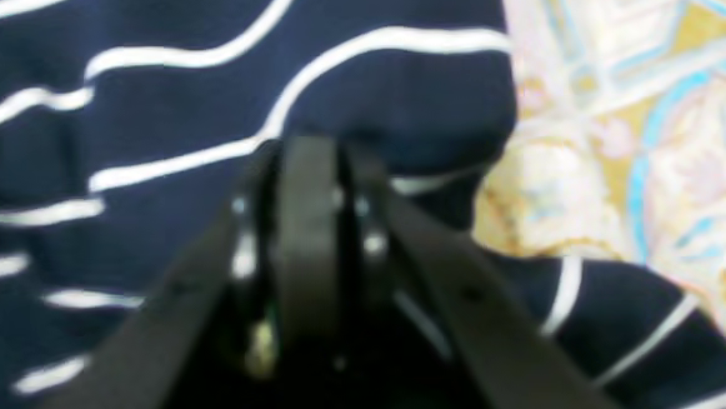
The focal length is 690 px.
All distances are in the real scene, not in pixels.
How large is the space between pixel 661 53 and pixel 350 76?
0.095 metres

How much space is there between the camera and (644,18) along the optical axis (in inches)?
7.53

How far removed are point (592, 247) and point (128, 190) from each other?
0.380 ft

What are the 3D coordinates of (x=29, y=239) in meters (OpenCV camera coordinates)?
(-0.068, 0.007, 0.136)

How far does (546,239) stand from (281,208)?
0.099 metres

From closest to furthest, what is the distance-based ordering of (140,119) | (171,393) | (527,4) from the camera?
1. (171,393)
2. (140,119)
3. (527,4)

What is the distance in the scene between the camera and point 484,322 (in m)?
0.078

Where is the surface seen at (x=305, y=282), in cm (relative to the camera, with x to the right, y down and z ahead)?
(-0.8, 1.1, 9.4)

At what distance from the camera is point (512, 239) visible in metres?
0.174

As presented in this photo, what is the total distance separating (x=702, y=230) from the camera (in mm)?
188

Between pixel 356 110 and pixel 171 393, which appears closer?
pixel 171 393

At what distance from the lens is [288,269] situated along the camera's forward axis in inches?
3.68

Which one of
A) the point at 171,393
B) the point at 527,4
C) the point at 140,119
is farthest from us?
the point at 527,4

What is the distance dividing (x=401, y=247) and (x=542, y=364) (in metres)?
0.028

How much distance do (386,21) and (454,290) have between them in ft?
0.281

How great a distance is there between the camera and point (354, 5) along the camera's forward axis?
0.153m

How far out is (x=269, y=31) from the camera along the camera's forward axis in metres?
0.150

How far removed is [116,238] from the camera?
138 mm

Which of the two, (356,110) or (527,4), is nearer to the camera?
(356,110)

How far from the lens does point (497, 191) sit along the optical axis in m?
0.175

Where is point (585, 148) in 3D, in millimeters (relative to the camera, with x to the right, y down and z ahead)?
(58, -14, 182)

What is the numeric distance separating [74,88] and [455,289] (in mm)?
99
